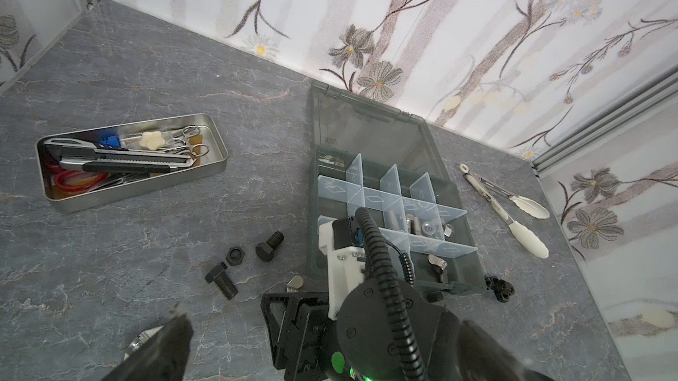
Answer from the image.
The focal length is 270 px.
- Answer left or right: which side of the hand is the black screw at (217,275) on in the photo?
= left
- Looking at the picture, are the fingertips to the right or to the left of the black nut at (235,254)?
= right
